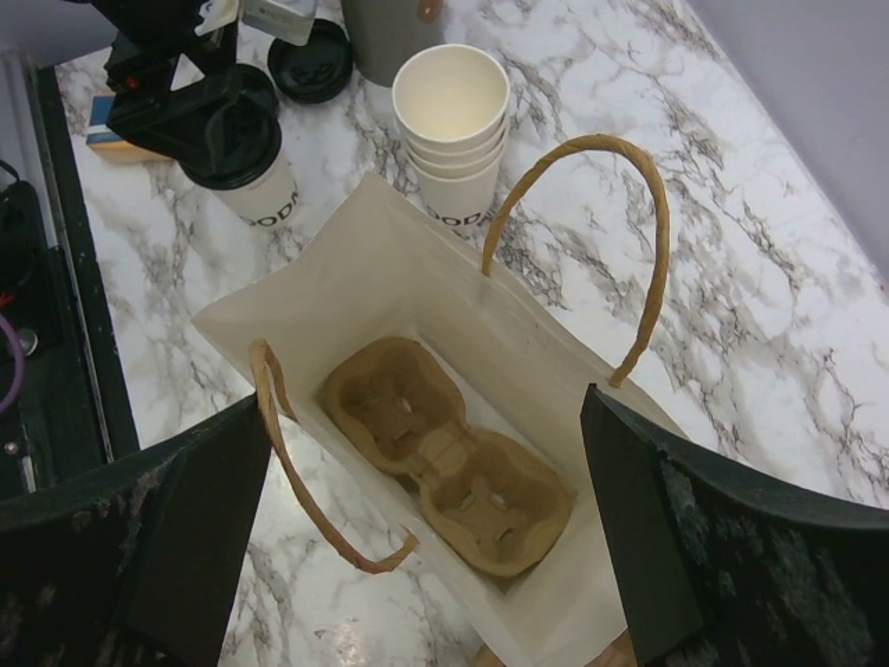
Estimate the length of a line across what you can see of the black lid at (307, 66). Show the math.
True size ≈ 8.9 cm
Endpoints: (276, 82), (348, 47)
Apparent size = √((348 − 276)² + (82 − 47)²) = 80 px
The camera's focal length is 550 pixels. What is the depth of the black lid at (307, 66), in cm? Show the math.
Distance = focal length × true size / apparent size = 550 × 8.9 / 80 = 61.2 cm
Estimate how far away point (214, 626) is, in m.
0.11
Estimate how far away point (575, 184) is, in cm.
56.0
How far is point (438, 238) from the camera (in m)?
0.27
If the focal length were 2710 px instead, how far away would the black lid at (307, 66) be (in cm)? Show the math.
Distance = focal length × true size / apparent size = 2710 × 8.9 / 80 = 301.5 cm
